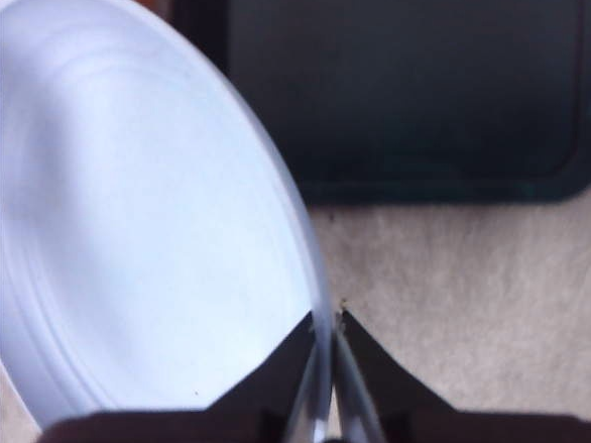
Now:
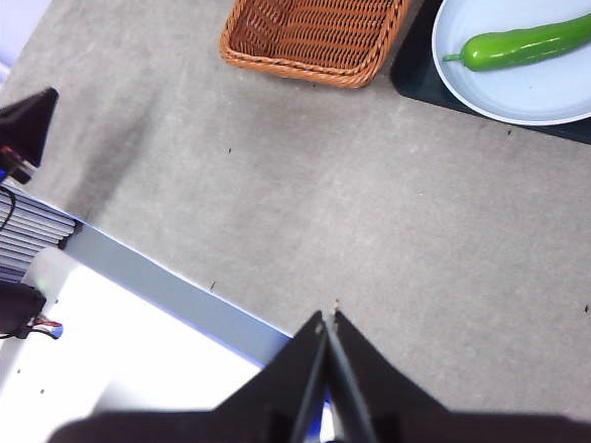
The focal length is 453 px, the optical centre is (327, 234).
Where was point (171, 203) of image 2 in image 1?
[15, 422]
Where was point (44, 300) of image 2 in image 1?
out of view
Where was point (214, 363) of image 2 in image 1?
out of view
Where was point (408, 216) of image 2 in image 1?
hidden
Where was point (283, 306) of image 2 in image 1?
out of view
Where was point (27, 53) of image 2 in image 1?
out of view
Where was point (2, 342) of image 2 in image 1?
out of view
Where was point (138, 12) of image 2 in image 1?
out of view
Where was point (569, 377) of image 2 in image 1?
out of view
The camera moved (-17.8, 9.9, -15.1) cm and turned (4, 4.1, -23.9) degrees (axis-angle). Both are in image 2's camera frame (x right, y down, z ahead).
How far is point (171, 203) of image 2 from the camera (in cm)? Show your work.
Match in image 1: (15, 422)
Lens distortion: small
Without the rotation = (15, 422) rotated by (-4, -4.1, 23.9) degrees = (-104, 308)
Shift in x = -104 - 171 = -275 px
Pixels from centre = -104 - 327 = -431 px
Depth = (focal length * move right - pixels from centre * move ahead) / shift = (453 * (-17.8) - (-431) * (-15.1)) / (-275) = (-8063.4 - 6508.1) / (-275) = -14571.5 / (-275) = 53.0 cm
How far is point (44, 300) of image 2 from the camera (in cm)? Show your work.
Match in image 1: out of view, so can't triangulate
Estimated depth: about 57.4 cm
